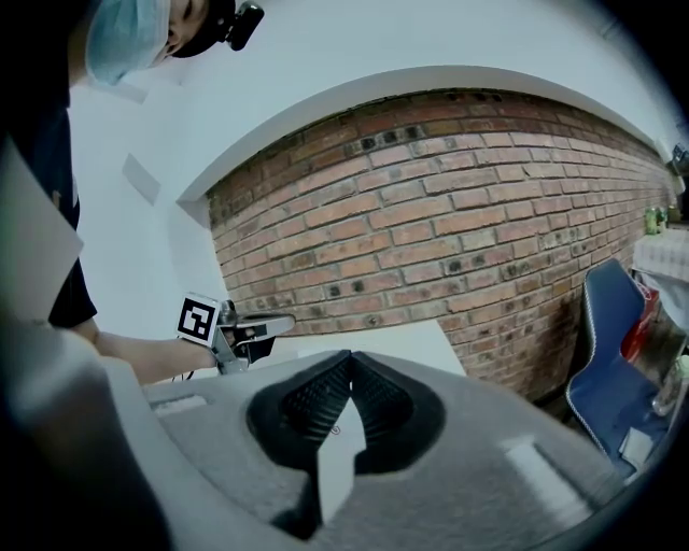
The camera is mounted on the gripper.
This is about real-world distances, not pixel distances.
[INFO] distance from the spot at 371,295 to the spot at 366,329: 12.3 centimeters
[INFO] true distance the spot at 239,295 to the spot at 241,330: 49.9 centimeters
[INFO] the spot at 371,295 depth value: 49.4 centimeters
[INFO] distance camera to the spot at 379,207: 44.1 centimeters
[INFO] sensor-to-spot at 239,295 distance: 62.3 centimeters
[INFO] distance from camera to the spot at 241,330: 22.5 centimeters
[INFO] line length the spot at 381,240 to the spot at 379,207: 9.6 centimeters
